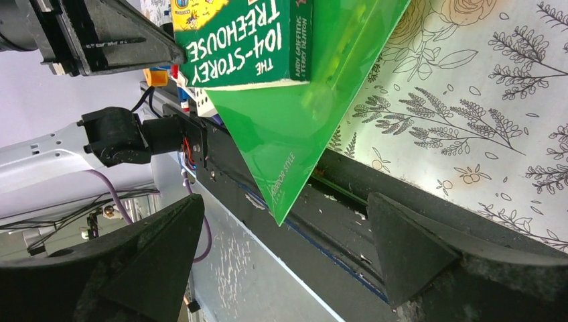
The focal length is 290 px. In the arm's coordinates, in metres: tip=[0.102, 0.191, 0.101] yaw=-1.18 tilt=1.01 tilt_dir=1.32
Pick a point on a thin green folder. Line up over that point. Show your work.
Thin green folder: pixel (280, 120)
Going straight down, the gripper lands at: (395, 160)
Error right in the picture ≈ -0.092 m
Error up in the picture ≈ 0.020 m
Picture right, in the arm's axes = (cos(yaw), sin(yaw)) = (cos(-1.18), sin(-1.18)) = (0.381, -0.925)
Picture up, in the arm's axes = (-sin(yaw), cos(yaw)) = (0.925, 0.381)
Move = error right · picture right + error up · picture up = -0.092 · (0.381, -0.925) + 0.020 · (0.925, 0.381) = (-0.017, 0.093) m
New position = tip + move = (0.102, 0.191) + (-0.017, 0.093) = (0.085, 0.284) m
Length of the move = √((-0.017)² + 0.093²) = 0.095 m
Already lined up (within 0.02 m)? 0.095 ≥ 0.02, so no
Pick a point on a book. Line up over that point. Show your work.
Book: pixel (243, 37)
Going straight down, the gripper lands at: (395, 160)
Error right in the picture ≈ -0.106 m
Error up in the picture ≈ 0.086 m
Picture right, in the arm's axes = (cos(yaw), sin(yaw)) = (cos(-1.18), sin(-1.18)) = (0.381, -0.925)
Picture up, in the arm's axes = (-sin(yaw), cos(yaw)) = (0.925, 0.381)
Move = error right · picture right + error up · picture up = -0.106 · (0.381, -0.925) + 0.086 · (0.925, 0.381) = (0.039, 0.131) m
New position = tip + move = (0.102, 0.191) + (0.039, 0.131) = (0.141, 0.322) m
Length of the move = √(0.039² + 0.131²) = 0.137 m
Already lined up (within 0.02 m)? 0.137 ≥ 0.02, so no
